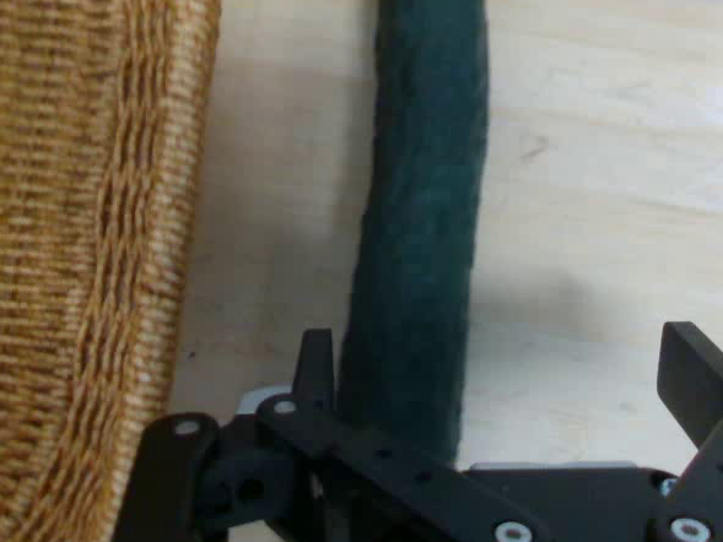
| point (541, 115) camera depth | 0.245 m |
| estimated depth of point (456, 205) | 0.230 m |
| point (643, 516) depth from viewpoint | 0.105 m |
| point (675, 210) z-depth | 0.241 m |
| point (537, 238) distance to camera | 0.241 m |
| 3D dist point (28, 314) to point (675, 210) | 0.209 m |
| 3D distance between point (541, 115) and point (643, 516) | 0.165 m |
